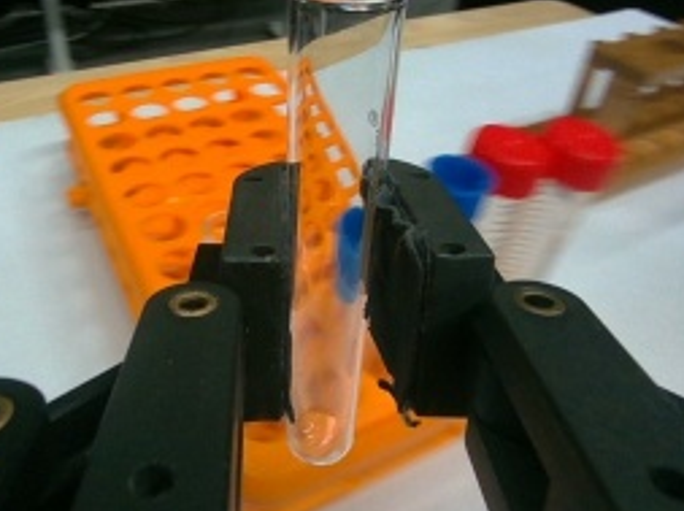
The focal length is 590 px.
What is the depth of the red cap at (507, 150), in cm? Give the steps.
Physical span: about 2.0 cm
Edges: (491, 124), (532, 188)
Apparent span = sqrt((532 - 491)^2 + (188 - 124)^2) = 76 px
Depth = focal length * physical span / apparent span = 590 * 2.0 / 76 = 15.5 cm
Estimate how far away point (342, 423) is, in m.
0.102
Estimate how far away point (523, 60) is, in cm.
49.6
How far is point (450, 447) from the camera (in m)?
0.215
